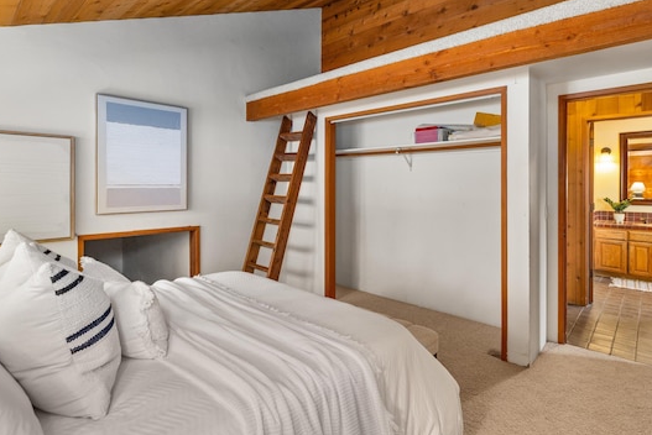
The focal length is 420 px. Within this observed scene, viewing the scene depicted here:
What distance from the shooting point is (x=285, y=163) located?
4446mm

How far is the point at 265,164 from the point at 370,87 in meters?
1.63

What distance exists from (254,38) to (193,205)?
176 centimetres

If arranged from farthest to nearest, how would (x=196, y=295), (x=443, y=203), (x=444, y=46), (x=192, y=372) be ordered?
(x=443, y=203)
(x=444, y=46)
(x=196, y=295)
(x=192, y=372)

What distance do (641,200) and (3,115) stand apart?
21.6 feet

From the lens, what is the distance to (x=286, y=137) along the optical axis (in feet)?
13.4

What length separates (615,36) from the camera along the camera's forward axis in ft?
6.48

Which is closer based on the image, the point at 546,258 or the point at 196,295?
the point at 196,295

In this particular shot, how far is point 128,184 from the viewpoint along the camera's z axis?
340cm

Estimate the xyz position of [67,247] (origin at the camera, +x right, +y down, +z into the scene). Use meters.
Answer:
(-1.87, 0.22, 3.13)

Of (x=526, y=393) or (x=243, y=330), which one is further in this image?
(x=526, y=393)

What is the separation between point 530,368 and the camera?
269cm

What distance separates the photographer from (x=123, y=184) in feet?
11.1

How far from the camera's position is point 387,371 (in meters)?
1.50

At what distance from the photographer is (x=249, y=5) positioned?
3667mm

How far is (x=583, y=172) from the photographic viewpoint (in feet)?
13.2

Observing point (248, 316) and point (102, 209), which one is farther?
point (102, 209)

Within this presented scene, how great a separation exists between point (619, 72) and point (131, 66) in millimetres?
3509

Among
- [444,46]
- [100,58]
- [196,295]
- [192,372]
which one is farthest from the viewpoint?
[100,58]

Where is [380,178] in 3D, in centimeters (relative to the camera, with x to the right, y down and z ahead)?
(57, -41, 443)

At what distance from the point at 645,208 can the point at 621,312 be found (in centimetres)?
212

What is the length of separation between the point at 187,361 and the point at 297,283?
3030 millimetres

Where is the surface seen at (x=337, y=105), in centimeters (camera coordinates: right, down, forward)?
(10, -97, 370)
